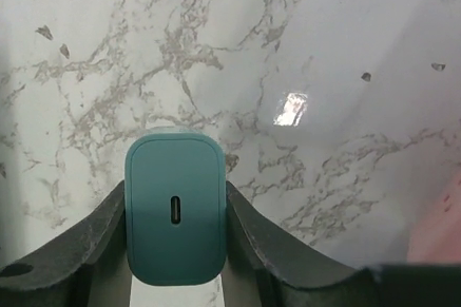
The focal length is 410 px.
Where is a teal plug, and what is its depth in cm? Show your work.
Location: (175, 169)
Edges: (175, 129), (175, 285)
Apparent size = 285 - 129 = 156 px
Physical size ~ 4.6 cm
Distance = focal length * physical size / apparent size = 410 * 4.6 / 156 = 12.1 cm
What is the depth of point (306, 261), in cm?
7.7
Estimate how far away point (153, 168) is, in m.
0.124
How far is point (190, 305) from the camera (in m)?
0.192
